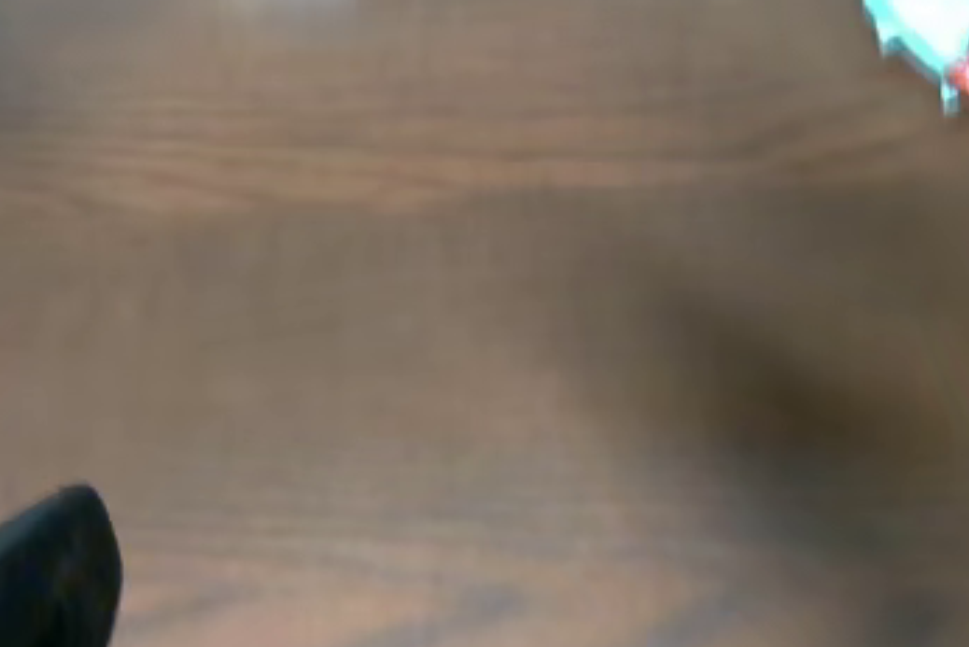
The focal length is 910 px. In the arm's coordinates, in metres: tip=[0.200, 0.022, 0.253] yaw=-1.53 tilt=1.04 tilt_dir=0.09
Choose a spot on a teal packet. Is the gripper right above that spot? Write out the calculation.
Teal packet: at (928, 4)
Spot straight below the gripper: below the image
Offset right in the image ≈ 0.157 m
Offset up in the image ≈ 0.303 m
Image right, in the arm's axes = (cos(yaw), sin(yaw)) = (cos(-1.53), sin(-1.53)) = (0.041, -0.999)
Image up, in the arm's axes = (-sin(yaw), cos(yaw)) = (0.999, 0.041)
Move = offset right · image right + offset up · image up = 0.157 · (0.041, -0.999) + 0.303 · (0.999, 0.041) = (0.309, -0.144) m
Goal = tip + move = (0.200, 0.022) + (0.309, -0.144) = (0.509, -0.122) m
Length of the move = √(0.309² + (-0.144)²) = 0.341 m
Lined up (within 0.02 m)? 0.341 ≥ 0.02, so no
